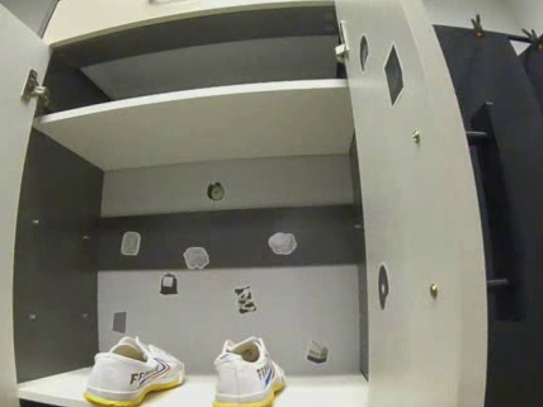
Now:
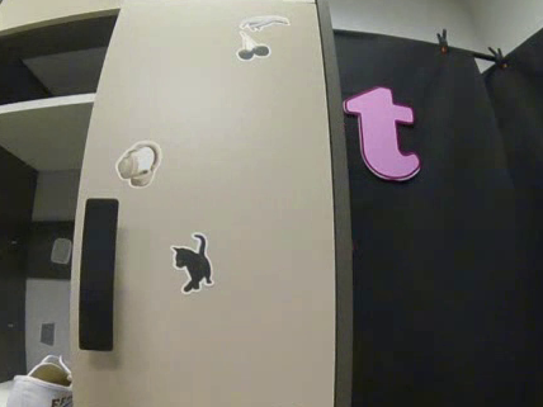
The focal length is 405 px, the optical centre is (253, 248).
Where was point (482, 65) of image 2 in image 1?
[518, 47]
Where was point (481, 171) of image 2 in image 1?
[525, 152]
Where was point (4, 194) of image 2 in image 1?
[74, 192]
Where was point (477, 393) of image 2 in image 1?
[531, 370]
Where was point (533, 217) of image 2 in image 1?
out of view
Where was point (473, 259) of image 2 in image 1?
[523, 238]
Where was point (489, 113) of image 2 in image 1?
[529, 93]
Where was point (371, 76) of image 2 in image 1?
hidden
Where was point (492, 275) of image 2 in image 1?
[542, 253]
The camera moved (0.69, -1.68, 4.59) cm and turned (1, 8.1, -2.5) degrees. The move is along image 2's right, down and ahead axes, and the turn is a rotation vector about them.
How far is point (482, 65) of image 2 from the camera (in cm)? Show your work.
Match in image 1: (518, 47)
Lens distortion: too large to triangulate
Depth ≈ 101.0 cm
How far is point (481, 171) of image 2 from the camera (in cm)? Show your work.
Match in image 1: (525, 152)
Lens distortion: too large to triangulate
Depth ≈ 89.5 cm
